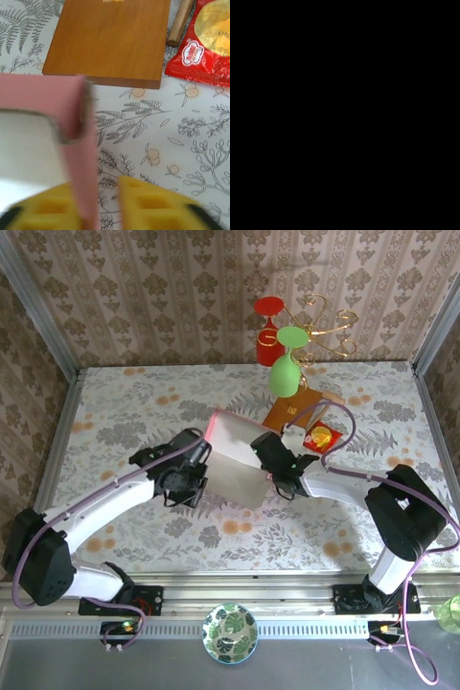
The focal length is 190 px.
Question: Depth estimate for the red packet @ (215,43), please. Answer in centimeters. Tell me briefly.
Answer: The red packet @ (215,43) is at a depth of 16.1 cm.

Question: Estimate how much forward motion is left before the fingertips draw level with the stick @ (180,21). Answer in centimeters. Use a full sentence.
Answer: For the fingertips to be even with the stick @ (180,21), the arm must advance 13.2 cm.

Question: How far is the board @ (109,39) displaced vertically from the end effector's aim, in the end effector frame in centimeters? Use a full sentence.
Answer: To bring the jaws onto the board @ (109,39) vertically in the wrist view, the gripper should travel 6.1 cm up.

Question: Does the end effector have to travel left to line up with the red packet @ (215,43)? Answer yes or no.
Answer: no

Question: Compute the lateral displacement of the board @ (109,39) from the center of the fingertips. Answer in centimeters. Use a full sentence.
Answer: To be in line with the board @ (109,39), the fingertips should slide 0.8 cm to the right.

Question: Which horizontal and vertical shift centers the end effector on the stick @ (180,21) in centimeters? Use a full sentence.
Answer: In its own frame, the gripper should go toward the stick @ (180,21) by 7.7 cm to the right and 7.7 cm up.

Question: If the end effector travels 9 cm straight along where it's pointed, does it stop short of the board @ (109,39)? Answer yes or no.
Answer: yes

